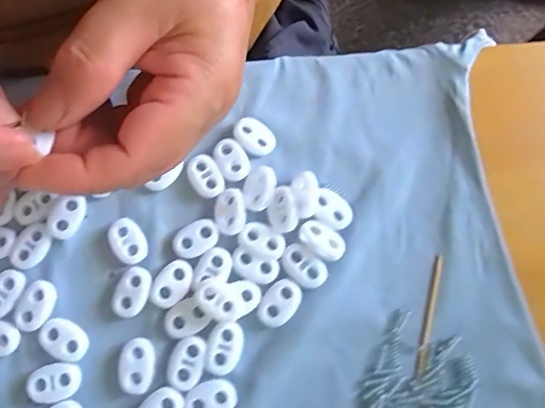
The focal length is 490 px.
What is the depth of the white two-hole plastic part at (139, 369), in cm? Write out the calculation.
Edges: (139, 337), (134, 395)
Real size ≈ 2.5 cm
Size in pixels = √((139 - 134)² + (395 - 337)²) = 58 px
Distance = focal length · real size / size in pixels = 490 · 2.5 / 58 = 21.1 cm
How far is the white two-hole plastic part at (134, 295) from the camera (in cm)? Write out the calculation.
Edges: (141, 267), (122, 318)
Real size ≈ 2.5 cm
Size in pixels = √((141 - 122)² + (318 - 267)²) = 54 px
Distance = focal length · real size / size in pixels = 490 · 2.5 / 54 = 22.7 cm
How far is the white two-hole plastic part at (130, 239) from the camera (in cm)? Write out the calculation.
Edges: (113, 222), (141, 261)
Real size ≈ 2.3 cm
Size in pixels = √((141 - 113)² + (261 - 222)²) = 48 px
Distance = focal length · real size / size in pixels = 490 · 2.3 / 48 = 23.5 cm
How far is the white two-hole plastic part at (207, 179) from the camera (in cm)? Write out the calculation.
Edges: (194, 156), (215, 197)
Real size ≈ 2.2 cm
Size in pixels = √((215 - 194)² + (197 - 156)²) = 46 px
Distance = focal length · real size / size in pixels = 490 · 2.2 / 46 = 23.4 cm
